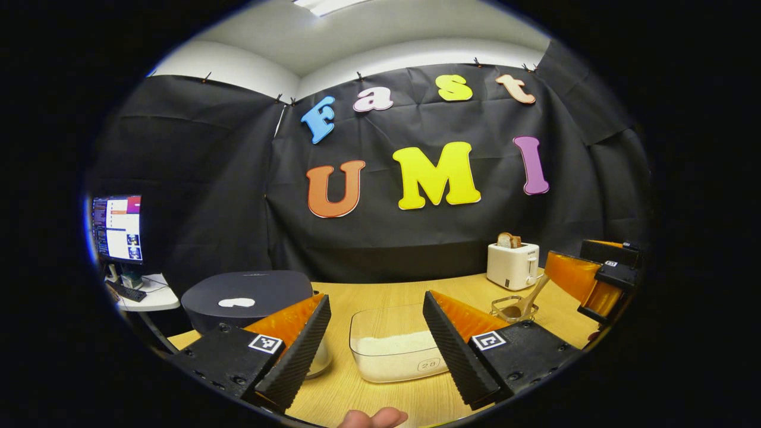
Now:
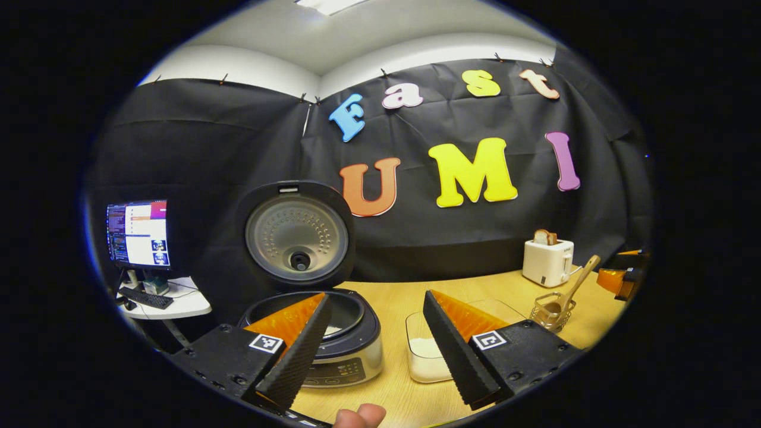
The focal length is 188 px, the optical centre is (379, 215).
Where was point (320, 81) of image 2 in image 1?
[300, 83]
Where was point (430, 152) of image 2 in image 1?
[395, 155]
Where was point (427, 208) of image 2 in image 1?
[388, 210]
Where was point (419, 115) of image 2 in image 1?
[387, 118]
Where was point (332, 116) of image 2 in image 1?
[304, 118]
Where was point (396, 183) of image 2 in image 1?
[359, 185]
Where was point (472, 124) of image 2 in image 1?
[439, 128]
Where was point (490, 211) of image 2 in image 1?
[452, 214]
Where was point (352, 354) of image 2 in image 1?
hidden
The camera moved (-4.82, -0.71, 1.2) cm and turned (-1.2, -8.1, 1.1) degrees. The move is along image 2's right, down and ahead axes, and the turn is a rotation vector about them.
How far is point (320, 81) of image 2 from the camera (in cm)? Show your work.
Match in image 1: (300, 83)
Lens distortion: too large to triangulate
Estimated depth ≈ 150.7 cm
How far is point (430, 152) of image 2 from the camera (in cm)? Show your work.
Match in image 1: (395, 155)
Lens distortion: too large to triangulate
Estimated depth ≈ 72.0 cm
